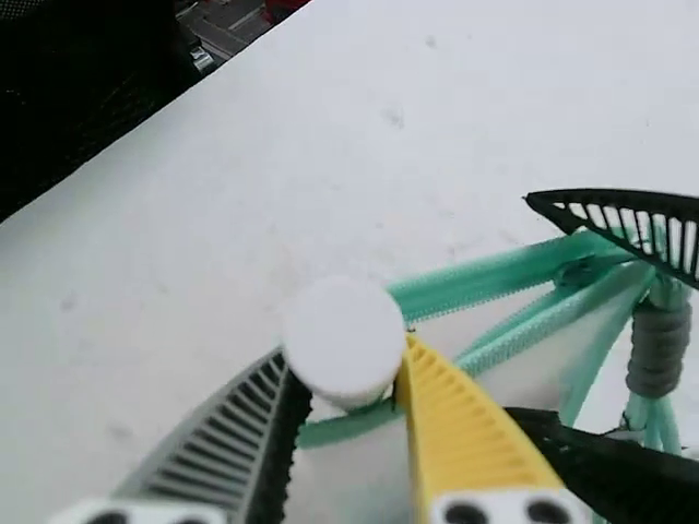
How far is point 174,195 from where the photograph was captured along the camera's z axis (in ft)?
1.376

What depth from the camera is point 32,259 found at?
401 mm

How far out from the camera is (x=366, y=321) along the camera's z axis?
11.2 centimetres

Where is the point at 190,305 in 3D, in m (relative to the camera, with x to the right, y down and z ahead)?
(-0.118, 0.030, 0.368)

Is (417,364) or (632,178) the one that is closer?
(417,364)

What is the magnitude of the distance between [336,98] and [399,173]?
0.105 metres

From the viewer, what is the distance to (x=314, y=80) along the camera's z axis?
471 millimetres

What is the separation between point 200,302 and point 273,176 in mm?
125

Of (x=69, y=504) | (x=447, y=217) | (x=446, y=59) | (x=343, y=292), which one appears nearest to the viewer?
(x=343, y=292)

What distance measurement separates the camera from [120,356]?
1.160ft

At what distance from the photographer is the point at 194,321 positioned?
36.1cm

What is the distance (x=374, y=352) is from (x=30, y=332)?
35.6 centimetres

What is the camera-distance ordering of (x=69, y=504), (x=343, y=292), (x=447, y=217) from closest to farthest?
(x=343, y=292), (x=69, y=504), (x=447, y=217)

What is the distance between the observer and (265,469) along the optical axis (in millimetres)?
90

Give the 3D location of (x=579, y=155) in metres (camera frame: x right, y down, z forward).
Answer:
(0.186, -0.088, 0.400)

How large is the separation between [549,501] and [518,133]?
0.386 m

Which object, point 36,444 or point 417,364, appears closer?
point 417,364

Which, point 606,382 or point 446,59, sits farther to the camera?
point 446,59

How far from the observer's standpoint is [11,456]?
326mm

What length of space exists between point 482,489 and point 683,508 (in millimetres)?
63

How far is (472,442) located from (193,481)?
5.1cm

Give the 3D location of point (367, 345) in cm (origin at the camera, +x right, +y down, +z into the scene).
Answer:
(0.4, 1.8, 11.1)

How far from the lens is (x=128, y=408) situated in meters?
0.335
